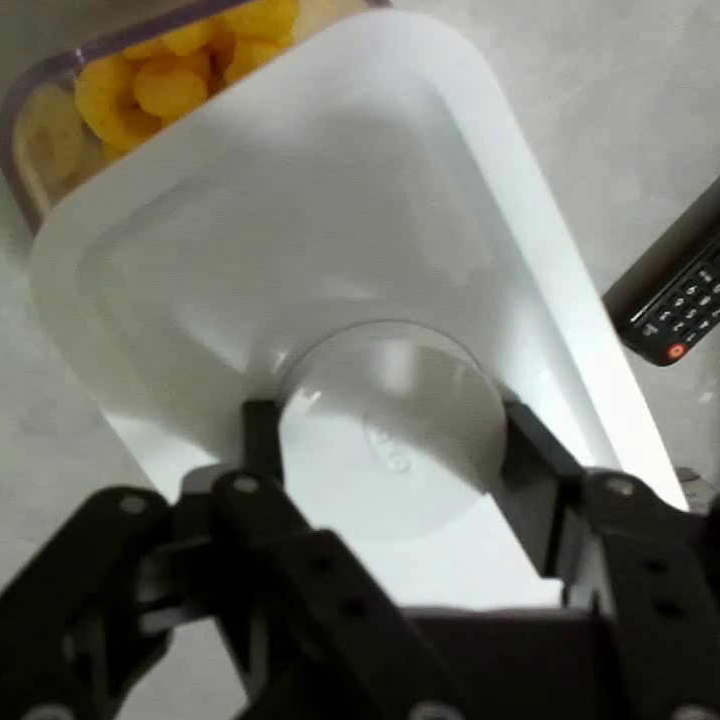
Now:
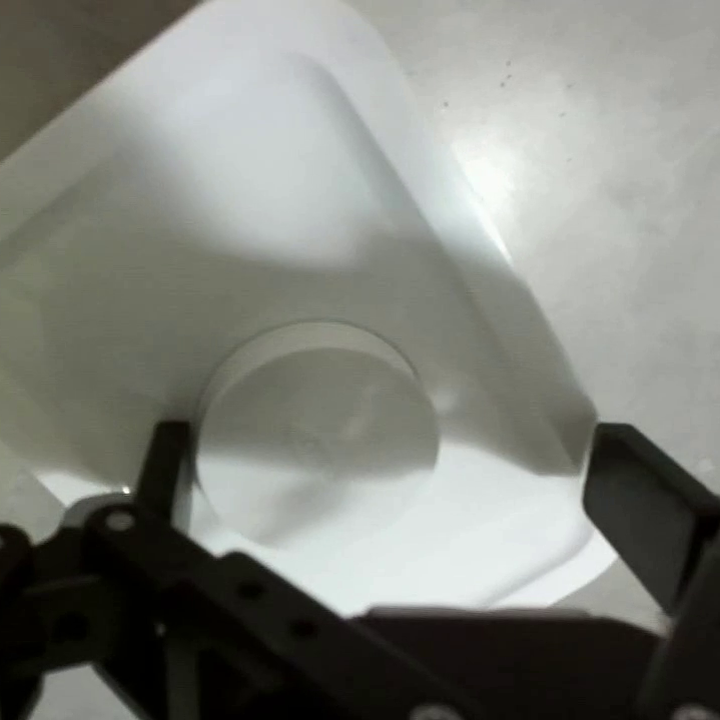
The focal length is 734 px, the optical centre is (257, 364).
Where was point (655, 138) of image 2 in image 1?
[540, 77]
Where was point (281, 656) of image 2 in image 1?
on the gripper
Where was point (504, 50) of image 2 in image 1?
out of view
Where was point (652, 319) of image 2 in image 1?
hidden
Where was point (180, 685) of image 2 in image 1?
on the gripper
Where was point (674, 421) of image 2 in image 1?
hidden
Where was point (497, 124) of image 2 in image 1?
hidden
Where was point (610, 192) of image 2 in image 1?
hidden
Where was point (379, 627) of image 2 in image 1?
on the gripper
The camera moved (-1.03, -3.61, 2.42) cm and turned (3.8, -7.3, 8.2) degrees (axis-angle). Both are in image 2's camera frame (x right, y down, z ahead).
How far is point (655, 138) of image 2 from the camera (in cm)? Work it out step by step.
Same point in image 1: (540, 77)
Lens distortion: small
Corrected for the turn = (540, 77) rotated by (-3.8, 7.3, -8.2) degrees = (601, 73)
Disparity in y = 73 - 138 = -65 px
Pixels from centre = 73 - 364 = -291 px
Depth = (focal length × move down - pixels from centre × move ahead) / disparity = (734 × (-3.61) - (-291) × 2.42) / (-65) = (-2649.74 - (-704.22)) / (-65) = -1945.52 / (-65) = 29.9 cm
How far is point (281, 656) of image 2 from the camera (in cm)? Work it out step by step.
Same point in image 1: it moves with the camera, so can't triangulate
Depth by eye ≈ 8.0 cm
